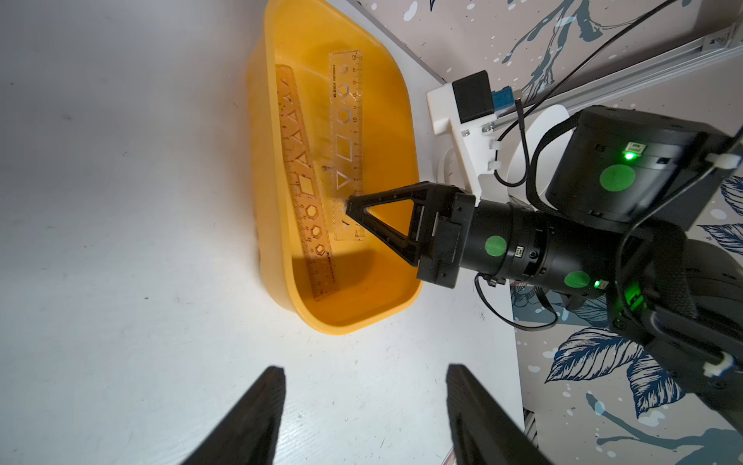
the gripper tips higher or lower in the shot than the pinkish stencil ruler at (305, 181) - lower
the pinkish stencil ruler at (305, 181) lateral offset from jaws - 2.3 inches to the left
